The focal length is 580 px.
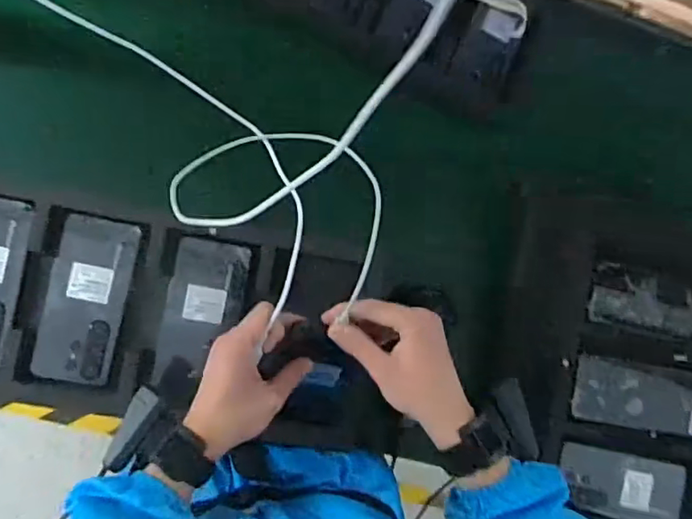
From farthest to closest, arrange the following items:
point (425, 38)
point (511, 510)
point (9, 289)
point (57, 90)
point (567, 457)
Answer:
point (57, 90) → point (567, 457) → point (9, 289) → point (511, 510) → point (425, 38)

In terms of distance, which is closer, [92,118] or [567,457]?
[567,457]

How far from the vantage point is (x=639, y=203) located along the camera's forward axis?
686 millimetres

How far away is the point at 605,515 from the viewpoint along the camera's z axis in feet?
2.110

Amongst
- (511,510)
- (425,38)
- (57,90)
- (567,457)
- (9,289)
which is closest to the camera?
(425,38)

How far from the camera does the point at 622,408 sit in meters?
0.666

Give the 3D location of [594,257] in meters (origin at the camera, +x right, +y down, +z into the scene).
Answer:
(0.284, -0.002, 0.666)

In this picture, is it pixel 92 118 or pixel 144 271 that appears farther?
pixel 92 118

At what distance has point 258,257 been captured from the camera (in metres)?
0.612

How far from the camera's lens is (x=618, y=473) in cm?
65.8

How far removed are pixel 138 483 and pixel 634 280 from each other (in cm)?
57.2

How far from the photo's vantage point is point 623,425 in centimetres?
66.2

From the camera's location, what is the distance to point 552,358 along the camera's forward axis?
2.154ft

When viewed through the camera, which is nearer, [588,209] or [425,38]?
[425,38]

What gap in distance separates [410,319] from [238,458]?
24.3cm

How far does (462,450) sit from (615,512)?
1.020 ft

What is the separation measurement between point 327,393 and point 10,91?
565 mm

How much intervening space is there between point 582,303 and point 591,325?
28mm

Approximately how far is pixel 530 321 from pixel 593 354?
0.251 ft

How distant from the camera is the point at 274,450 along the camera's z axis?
58.8 cm

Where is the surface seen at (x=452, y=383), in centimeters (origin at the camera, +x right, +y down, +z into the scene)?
(8.7, 10.1, 47.7)

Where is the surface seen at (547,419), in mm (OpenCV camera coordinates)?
(228, 181, 660)

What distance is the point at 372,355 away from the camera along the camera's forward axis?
479mm
